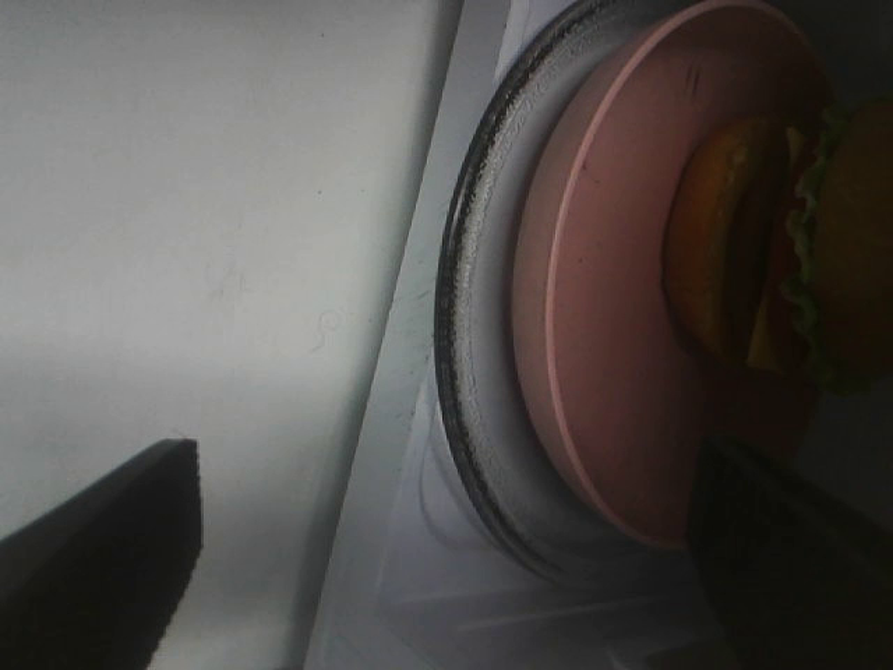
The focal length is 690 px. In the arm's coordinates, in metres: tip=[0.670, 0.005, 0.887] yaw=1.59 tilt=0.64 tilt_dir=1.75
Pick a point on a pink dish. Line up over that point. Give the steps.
Pink dish: at (600, 321)
Spot straight below the gripper: (185, 314)
Error right in the picture ≈ 0.146 m
Error up in the picture ≈ -0.017 m
Picture right, in the arm's axes = (cos(yaw), sin(yaw)) = (cos(1.59), sin(1.59)) = (-0.019, 1.000)
Picture up, in the arm's axes = (-sin(yaw), cos(yaw)) = (-1.000, -0.019)
Move = error right · picture right + error up · picture up = 0.146 · (-0.019, 1.000) + (-0.017) · (-1.000, -0.019) = (0.014, 0.146) m
Goal = tip + move = (0.670, 0.005) + (0.014, 0.146) = (0.684, 0.151) m
Distance to move = √(0.014² + 0.146²) = 0.147 m
Lined up to begin with (within 0.02 m)? 0.147 ≥ 0.02, so no
